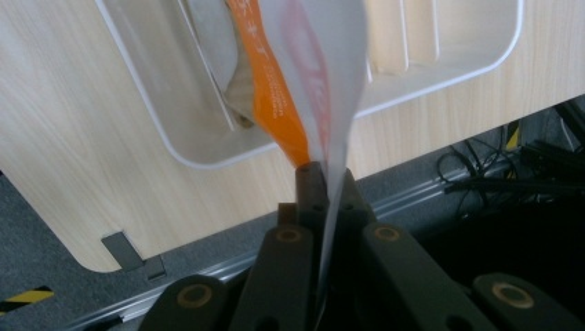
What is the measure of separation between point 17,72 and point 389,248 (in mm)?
285

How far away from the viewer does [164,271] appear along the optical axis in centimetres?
100.6

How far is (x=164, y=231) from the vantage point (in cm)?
29.5

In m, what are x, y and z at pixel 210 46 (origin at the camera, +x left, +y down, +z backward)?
(0.064, -0.094, -0.236)

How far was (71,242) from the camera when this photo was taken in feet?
0.92

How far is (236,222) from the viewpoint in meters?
0.31

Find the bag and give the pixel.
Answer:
(309,83)

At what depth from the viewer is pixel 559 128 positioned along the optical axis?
0.93 meters

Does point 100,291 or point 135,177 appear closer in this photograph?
point 135,177

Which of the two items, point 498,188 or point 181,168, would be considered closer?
point 181,168

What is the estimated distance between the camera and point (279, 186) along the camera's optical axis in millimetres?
302

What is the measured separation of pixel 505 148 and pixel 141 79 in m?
1.05

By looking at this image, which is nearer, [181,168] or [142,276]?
[181,168]

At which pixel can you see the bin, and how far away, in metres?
[442, 76], 0.201 metres

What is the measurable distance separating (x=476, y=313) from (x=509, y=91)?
34.6cm

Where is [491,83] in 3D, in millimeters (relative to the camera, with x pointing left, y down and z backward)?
(-205, -84, -305)

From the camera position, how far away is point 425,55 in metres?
0.22

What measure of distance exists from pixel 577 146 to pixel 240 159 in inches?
44.93

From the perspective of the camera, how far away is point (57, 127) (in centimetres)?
23.9
